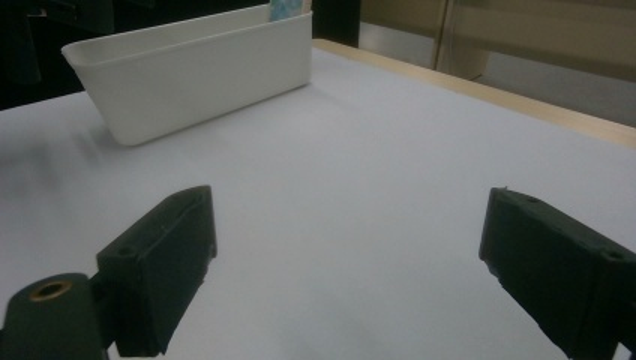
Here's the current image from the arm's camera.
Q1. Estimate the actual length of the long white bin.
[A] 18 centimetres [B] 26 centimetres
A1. B

